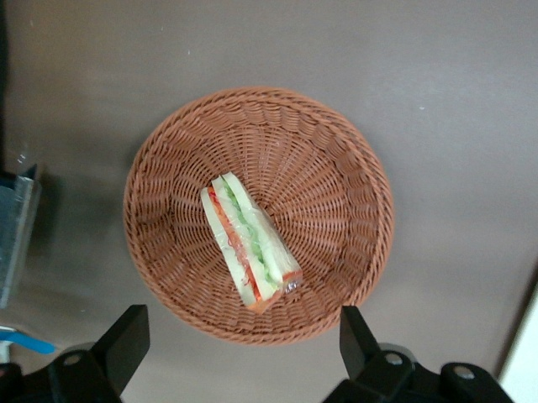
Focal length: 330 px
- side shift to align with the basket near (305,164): 5 cm to the right.
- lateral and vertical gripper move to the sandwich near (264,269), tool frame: 1 cm to the right, 3 cm down.
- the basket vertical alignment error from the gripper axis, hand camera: 6 cm up.
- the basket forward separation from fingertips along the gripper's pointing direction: 22 cm.
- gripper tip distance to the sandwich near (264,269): 14 cm.
